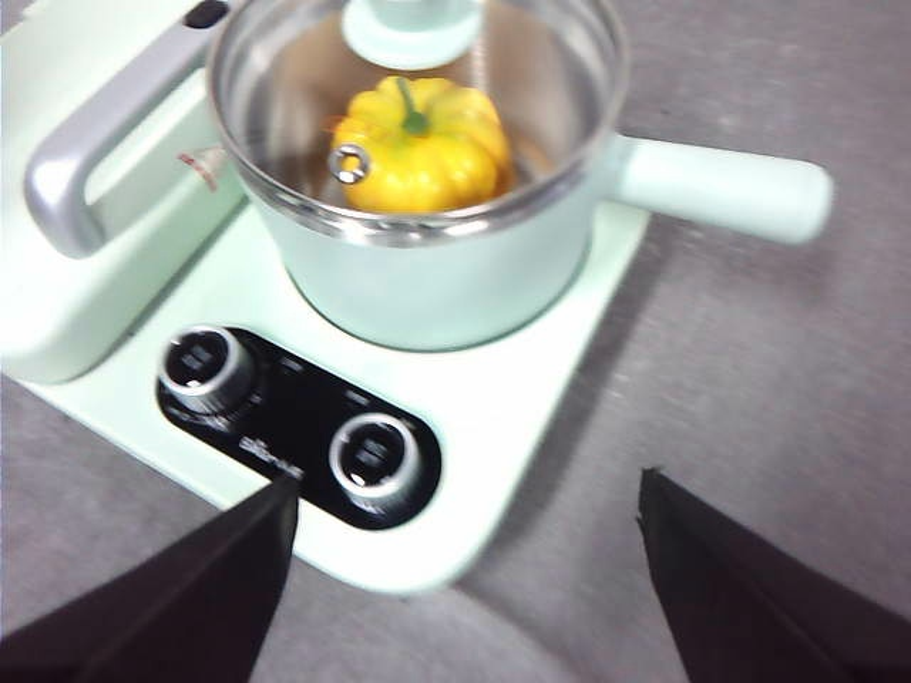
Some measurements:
**Question:** Is the fingertip distance to the pumpkin at (423, 143) shorter than 0.1 m?
**Answer:** No

**Question:** Is the fingertip distance to the small steamer at (440, 271) shorter than 0.055 m?
**Answer:** No

**Question:** Is the fingertip distance to the lid at (412, 108) shorter than 0.4 m?
**Answer:** Yes

